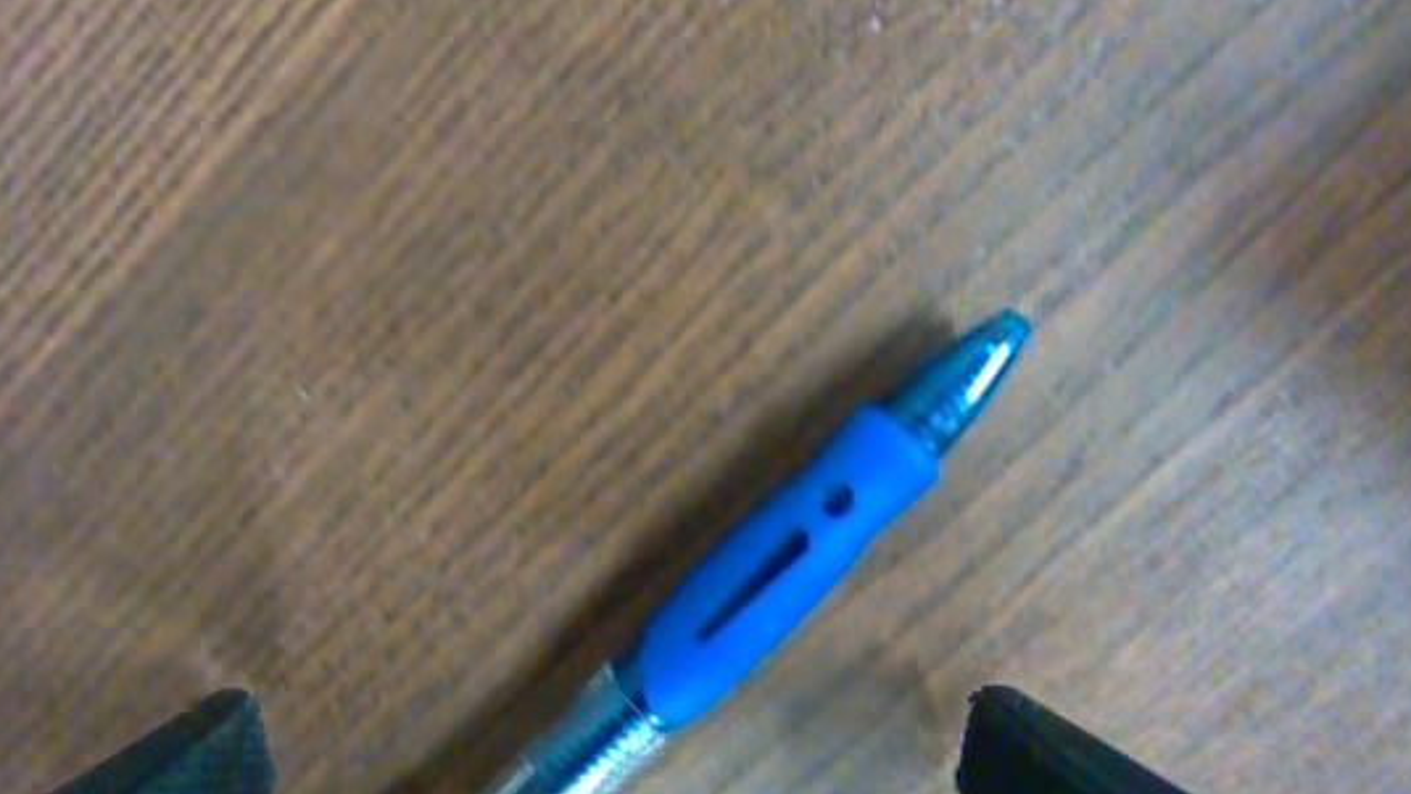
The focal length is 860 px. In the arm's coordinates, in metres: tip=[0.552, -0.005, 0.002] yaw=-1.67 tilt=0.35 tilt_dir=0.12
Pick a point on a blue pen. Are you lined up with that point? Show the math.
Blue pen: at (789, 549)
Going straight down, the gripper lands at: (615, 732)
Offset right in the picture ≈ 0.019 m
Offset up in the picture ≈ 0.022 m
Picture right, in the arm's axes = (cos(yaw), sin(yaw)) = (cos(-1.67), sin(-1.67)) = (-0.099, -0.995)
Picture up, in the arm's axes = (-sin(yaw), cos(yaw)) = (0.995, -0.099)
Move = offset right × picture right + offset up × picture up = 0.019 × (-0.099, -0.995) + 0.022 × (0.995, -0.099) = (0.020, -0.021) m
Goal = tip + move = (0.552, -0.005) + (0.020, -0.021) = (0.572, -0.026) m
Length of the move = √(0.020² + (-0.021)²) = 0.029 m
Lined up (within 0.02 m)? 0.029 ≥ 0.02, so no
